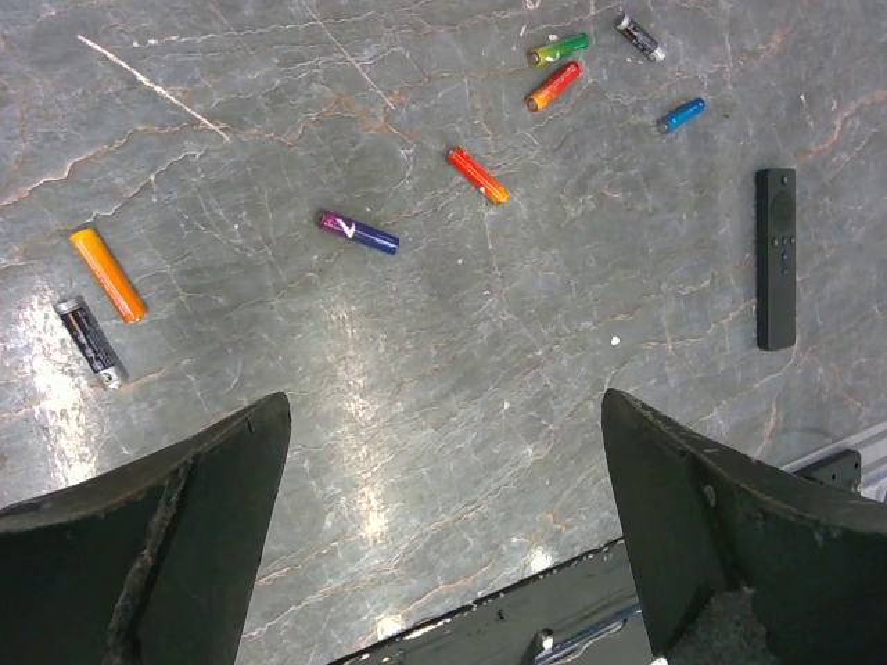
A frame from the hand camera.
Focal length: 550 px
In real life, the remote control seen at 775,258 is about 15.0 centimetres long.
The remote control seen at 775,258 appears at a camera distance of 44.6 centimetres.
